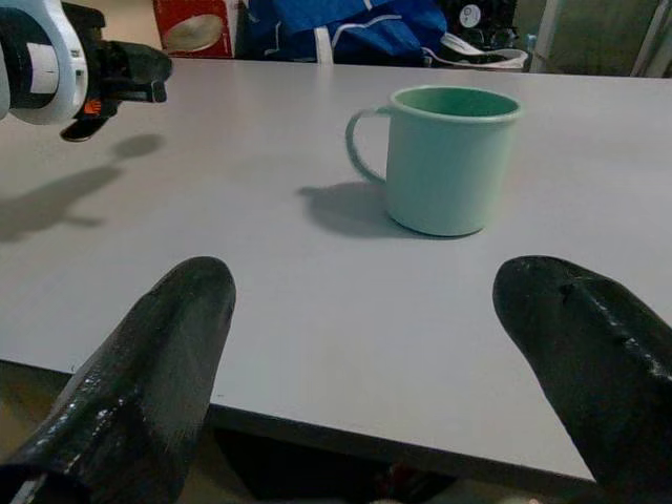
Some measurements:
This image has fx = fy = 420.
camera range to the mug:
10 inches
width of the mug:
3 inches
